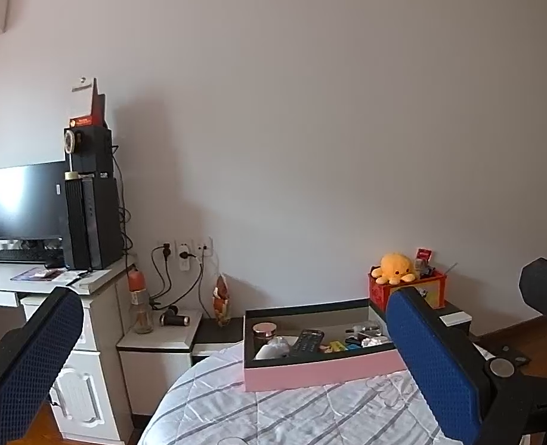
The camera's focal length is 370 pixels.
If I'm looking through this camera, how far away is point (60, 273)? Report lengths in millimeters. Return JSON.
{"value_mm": 1210}
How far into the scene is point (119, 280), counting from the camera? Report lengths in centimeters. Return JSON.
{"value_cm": 139}
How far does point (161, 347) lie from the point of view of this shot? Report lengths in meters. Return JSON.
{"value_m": 1.29}
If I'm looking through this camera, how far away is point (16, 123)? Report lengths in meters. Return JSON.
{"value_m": 1.54}
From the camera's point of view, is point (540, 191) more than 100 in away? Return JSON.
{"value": false}
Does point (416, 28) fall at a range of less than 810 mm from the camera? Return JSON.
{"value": false}
